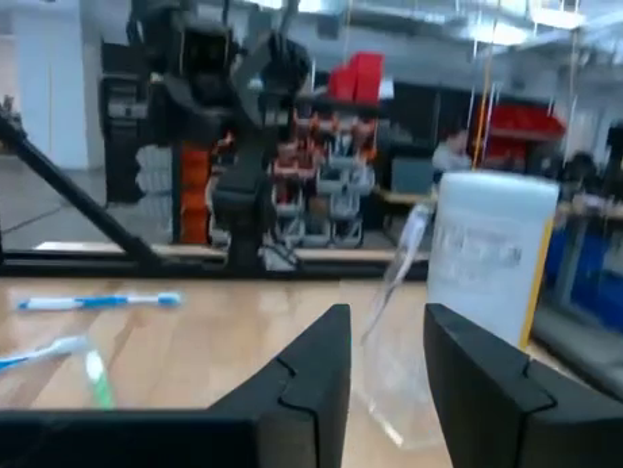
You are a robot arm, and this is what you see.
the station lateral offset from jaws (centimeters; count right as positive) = 11
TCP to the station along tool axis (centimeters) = 26
